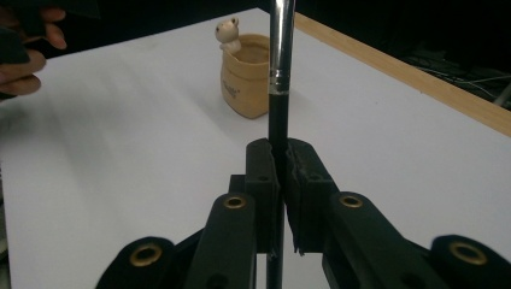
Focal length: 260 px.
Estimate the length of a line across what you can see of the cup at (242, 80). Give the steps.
True size ≈ 10.0 cm
Edge pixels: (242, 34), (242, 116)
Size in the image = 116 - 34 = 82 px
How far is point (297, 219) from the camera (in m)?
0.08
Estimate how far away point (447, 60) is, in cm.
179.8
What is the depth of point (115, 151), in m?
0.29
